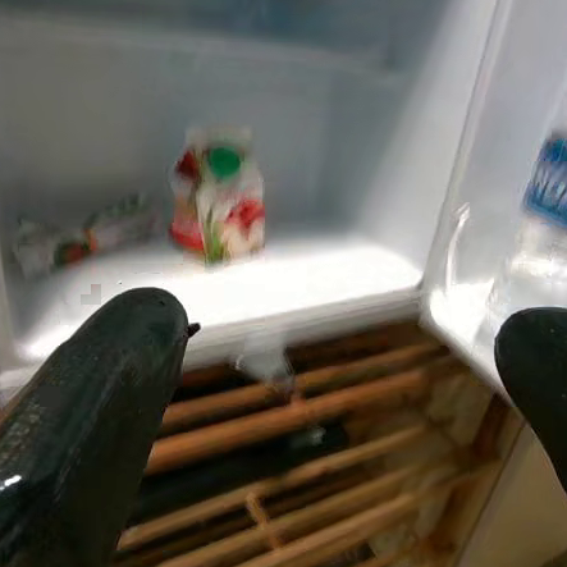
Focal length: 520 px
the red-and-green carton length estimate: 116 mm
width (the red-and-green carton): 79 mm
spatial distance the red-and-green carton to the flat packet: 129 mm
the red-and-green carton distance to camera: 445 mm
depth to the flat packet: 429 mm
